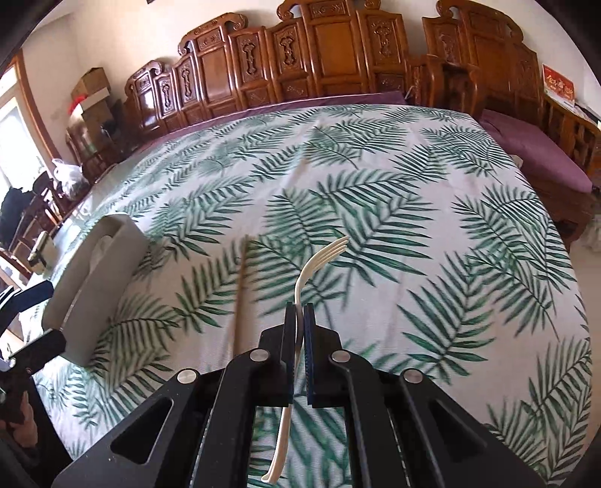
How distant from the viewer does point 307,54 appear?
0.830m

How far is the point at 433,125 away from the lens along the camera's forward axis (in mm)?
332

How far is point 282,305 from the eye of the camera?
0.574 feet

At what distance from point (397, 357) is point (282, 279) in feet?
0.355

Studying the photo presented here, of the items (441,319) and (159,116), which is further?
(159,116)

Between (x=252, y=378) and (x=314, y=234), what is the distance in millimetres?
162

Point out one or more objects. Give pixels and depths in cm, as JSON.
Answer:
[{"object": "white cloth", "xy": [413, 233], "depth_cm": 19.1}, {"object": "pale tray", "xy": [112, 270], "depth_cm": 20.7}, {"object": "white fork", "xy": [315, 262], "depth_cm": 13.1}, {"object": "thin wooden stick", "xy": [240, 293], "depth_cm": 19.0}]

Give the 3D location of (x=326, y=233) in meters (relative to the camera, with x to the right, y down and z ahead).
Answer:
(0.026, -0.019, 0.213)

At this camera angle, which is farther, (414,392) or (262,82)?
(262,82)

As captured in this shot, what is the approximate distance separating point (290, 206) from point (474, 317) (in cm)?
20.7

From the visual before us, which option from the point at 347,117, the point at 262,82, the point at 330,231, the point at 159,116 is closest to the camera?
the point at 330,231

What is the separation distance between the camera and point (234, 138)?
44.9 centimetres

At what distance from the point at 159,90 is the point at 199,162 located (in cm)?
145.7

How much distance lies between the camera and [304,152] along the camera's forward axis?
0.325 meters

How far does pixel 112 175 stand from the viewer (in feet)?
2.184

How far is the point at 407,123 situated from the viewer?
350 mm

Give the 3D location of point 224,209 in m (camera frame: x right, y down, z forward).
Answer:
(-0.091, -0.053, 0.268)

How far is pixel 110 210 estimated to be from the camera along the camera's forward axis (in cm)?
41.1
